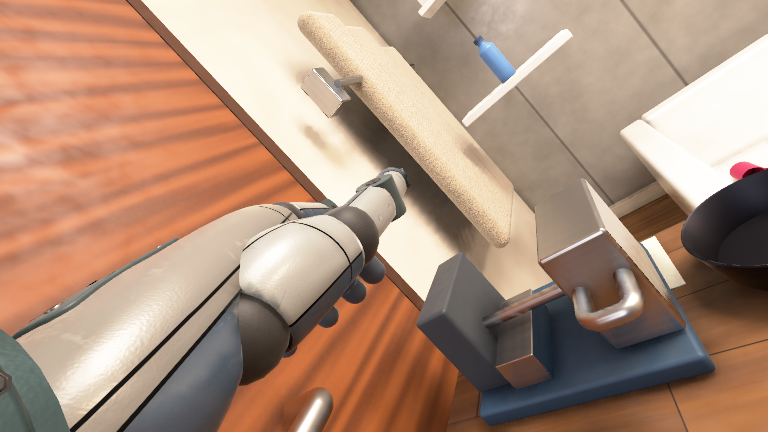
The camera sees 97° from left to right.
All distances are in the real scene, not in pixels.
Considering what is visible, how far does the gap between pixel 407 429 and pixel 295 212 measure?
51.3 cm

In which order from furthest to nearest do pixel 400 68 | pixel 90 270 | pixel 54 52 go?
pixel 400 68 → pixel 54 52 → pixel 90 270

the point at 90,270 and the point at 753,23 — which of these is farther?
the point at 753,23

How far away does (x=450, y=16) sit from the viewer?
198.2 cm

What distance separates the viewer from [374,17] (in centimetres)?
212.6

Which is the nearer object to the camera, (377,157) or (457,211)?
(377,157)

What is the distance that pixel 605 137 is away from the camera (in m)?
1.98

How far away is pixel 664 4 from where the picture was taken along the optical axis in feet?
5.42

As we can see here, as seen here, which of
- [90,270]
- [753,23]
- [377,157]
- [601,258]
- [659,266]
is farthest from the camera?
[753,23]

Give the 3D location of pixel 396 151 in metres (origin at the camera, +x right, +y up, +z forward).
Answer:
(0.051, 0.262, 1.393)

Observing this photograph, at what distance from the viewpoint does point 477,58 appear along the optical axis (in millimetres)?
2027

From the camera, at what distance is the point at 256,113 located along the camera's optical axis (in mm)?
931

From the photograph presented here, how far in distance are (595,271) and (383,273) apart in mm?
242

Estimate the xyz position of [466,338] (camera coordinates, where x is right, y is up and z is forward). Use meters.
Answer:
(0.099, -0.147, 0.410)

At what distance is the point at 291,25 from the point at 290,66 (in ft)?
1.02

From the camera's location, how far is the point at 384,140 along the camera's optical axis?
1.38 metres

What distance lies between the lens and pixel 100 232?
0.39 m

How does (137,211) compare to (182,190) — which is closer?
(137,211)

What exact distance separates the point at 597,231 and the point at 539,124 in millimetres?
1992

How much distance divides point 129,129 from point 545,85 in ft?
6.76

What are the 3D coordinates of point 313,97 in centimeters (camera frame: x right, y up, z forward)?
(-19.7, 33.1, 95.7)

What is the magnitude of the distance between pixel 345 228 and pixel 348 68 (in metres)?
1.07

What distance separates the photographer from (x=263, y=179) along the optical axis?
60.5cm
